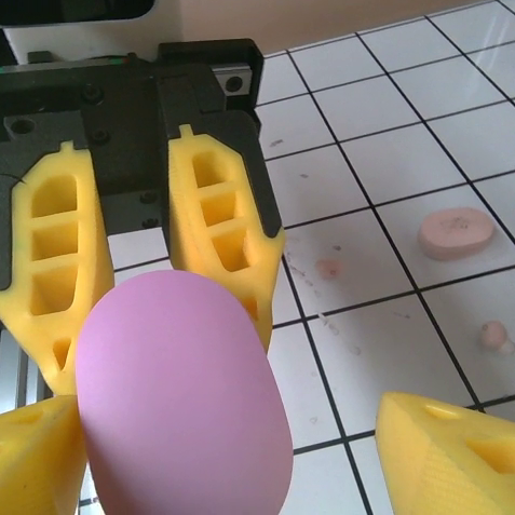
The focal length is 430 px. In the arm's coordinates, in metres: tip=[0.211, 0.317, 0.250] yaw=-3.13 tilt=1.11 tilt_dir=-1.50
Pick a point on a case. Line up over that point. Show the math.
Case: pixel (176, 396)
Where the gripper would land: (233, 417)
Offset right in the image ≈ -0.009 m
Offset up in the image ≈ -0.001 m
Image right, in the arm's axes = (cos(yaw), sin(yaw)) = (cos(-3.13), sin(-3.13)) = (-1.000, -0.012)
Image up, in the arm's axes = (-sin(yaw), cos(yaw)) = (0.012, -1.000)
Move = offset right · image right + offset up · image up = -0.009 · (-1.000, -0.012) + (-0.001) · (0.012, -1.000) = (0.009, 0.001) m
New position = tip + move = (0.211, 0.317) + (0.009, 0.001) = (0.220, 0.318) m
Length of the move = √(0.009² + 0.001²) = 0.009 m
Lined up to begin with (within 0.02 m)? 0.009 < 0.02, so yes
